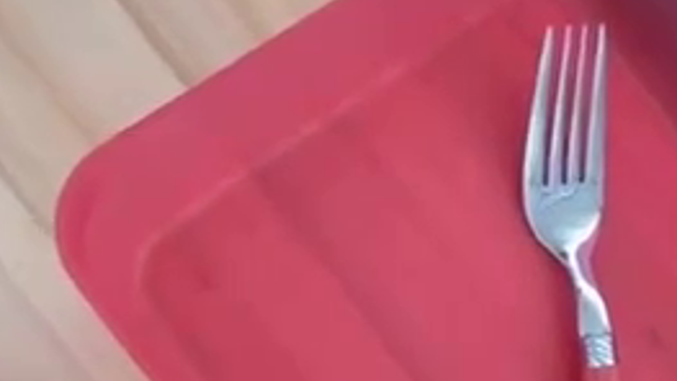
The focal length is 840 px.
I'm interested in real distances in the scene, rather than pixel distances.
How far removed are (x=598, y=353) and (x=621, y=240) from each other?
3.8 cm

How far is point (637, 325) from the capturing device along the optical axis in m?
0.249

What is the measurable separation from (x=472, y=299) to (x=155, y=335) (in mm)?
91

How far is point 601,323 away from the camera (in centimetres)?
24.1

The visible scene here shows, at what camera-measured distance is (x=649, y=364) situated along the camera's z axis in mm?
247

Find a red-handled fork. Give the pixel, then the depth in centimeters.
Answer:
[570, 217], 25.0 centimeters

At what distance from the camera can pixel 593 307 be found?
0.794 feet

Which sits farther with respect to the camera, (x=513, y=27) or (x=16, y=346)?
(x=513, y=27)

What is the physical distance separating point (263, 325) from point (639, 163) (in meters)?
0.128

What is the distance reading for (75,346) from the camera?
8.81 inches

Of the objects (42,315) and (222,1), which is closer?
(42,315)

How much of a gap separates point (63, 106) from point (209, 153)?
0.044 metres

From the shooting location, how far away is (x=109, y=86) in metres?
0.244

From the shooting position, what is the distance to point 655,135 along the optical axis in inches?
10.42

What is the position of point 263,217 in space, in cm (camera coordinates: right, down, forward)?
(-2.1, 0.8, 24.1)

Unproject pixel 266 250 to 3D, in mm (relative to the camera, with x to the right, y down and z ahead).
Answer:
(-20, 18, 238)

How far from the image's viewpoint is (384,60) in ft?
0.836

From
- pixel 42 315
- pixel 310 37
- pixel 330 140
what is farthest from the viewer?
pixel 330 140
